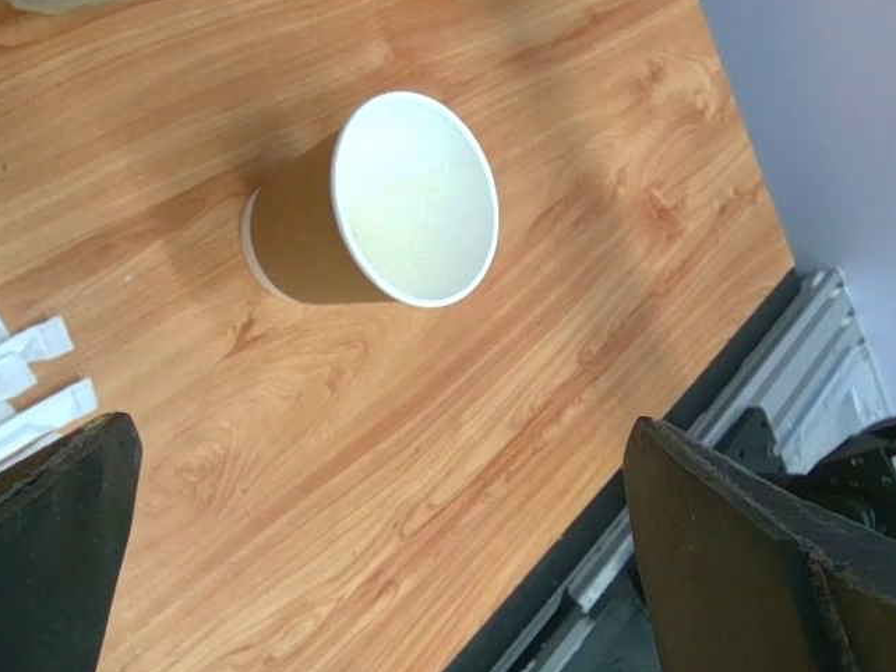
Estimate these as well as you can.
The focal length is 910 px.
**Camera-to-tan paper cup range?**
425 millimetres

**What's the actual width across the tan paper cup?**
107 millimetres

